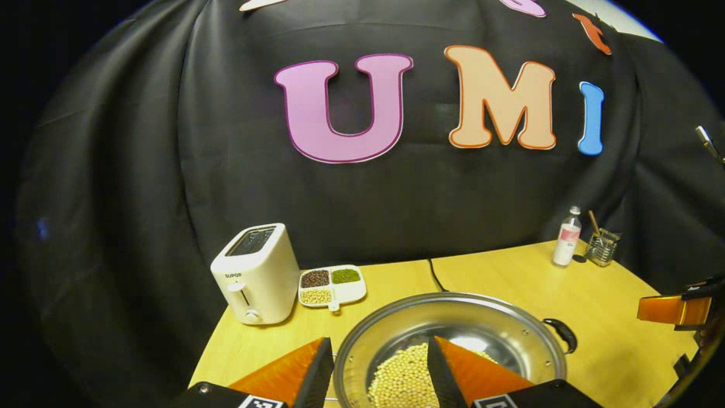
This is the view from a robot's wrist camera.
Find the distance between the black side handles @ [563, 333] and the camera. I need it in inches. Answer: 10.9
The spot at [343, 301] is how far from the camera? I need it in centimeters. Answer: 47.5
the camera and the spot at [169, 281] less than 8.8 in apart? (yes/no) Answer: No.
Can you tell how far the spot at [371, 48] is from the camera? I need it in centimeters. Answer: 47.8
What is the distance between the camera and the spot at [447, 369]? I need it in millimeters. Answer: 87
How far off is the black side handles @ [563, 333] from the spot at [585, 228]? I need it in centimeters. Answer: 60.5
